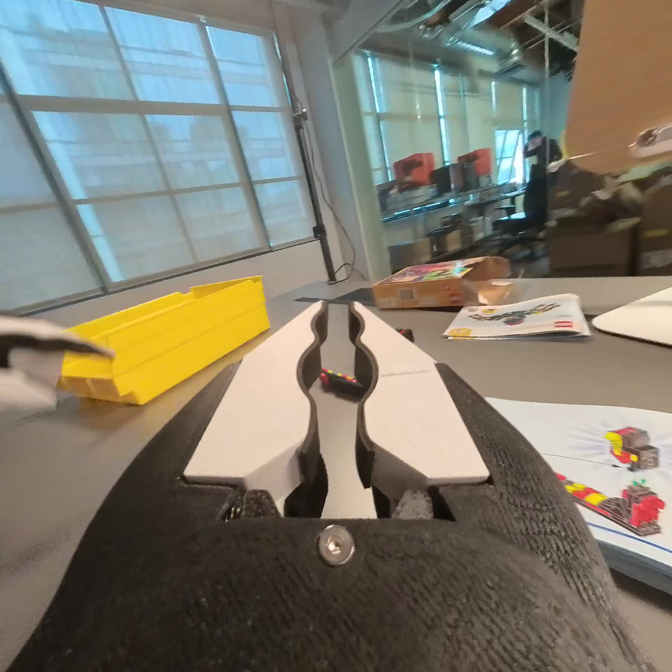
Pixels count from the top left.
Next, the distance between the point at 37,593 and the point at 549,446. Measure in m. Approx. 0.313 m
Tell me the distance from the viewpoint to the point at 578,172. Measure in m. Approx. 3.088 m
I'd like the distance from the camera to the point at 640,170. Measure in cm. Approx. 392.1 cm
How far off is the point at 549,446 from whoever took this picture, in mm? Approx. 183 mm
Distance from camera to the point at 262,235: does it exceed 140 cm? Yes
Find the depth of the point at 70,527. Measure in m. Approx. 0.227 m
